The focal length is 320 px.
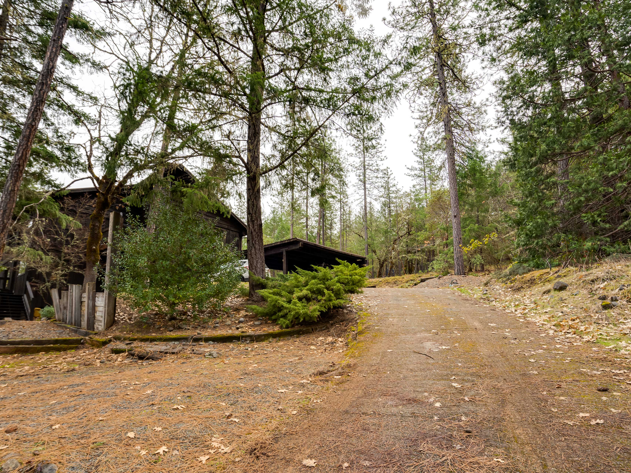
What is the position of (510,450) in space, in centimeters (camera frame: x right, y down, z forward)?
(146, 161, 245)

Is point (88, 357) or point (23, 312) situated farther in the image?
point (23, 312)

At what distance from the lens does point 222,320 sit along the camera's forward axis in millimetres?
7692

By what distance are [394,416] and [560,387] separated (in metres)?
2.01

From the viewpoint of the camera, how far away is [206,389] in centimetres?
386

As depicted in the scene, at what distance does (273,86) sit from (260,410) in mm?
6677

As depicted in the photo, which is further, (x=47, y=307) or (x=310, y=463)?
(x=47, y=307)

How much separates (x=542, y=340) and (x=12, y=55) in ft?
49.2

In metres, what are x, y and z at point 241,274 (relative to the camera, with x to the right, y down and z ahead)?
(-1.91, 0.97, 7.97)

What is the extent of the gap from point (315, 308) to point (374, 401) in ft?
11.8

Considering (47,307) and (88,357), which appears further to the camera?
(47,307)

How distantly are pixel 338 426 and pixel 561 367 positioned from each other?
10.6 ft

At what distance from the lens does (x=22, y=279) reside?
14.4 meters

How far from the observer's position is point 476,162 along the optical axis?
18835 mm

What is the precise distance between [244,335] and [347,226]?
3407 centimetres

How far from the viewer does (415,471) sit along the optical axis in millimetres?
2221

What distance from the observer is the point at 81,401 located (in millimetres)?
3489

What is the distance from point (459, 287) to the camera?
1207 centimetres

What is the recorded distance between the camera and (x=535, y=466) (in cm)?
226

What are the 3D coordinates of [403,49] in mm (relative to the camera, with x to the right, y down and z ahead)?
(2566, -5525, 9495)

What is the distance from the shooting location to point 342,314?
306 inches

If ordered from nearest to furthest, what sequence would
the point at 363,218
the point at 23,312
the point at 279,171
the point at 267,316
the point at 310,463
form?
the point at 310,463
the point at 267,316
the point at 279,171
the point at 23,312
the point at 363,218

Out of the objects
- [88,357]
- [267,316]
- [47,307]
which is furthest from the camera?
[47,307]
